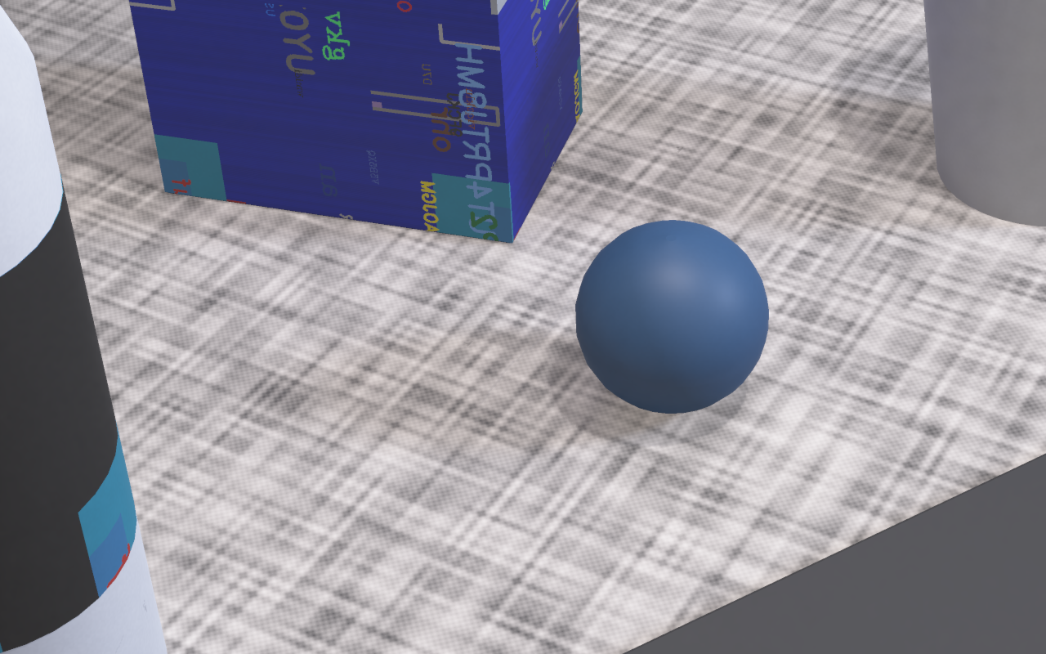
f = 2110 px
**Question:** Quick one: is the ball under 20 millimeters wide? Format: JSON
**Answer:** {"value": false}

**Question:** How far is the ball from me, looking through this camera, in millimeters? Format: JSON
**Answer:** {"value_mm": 447}

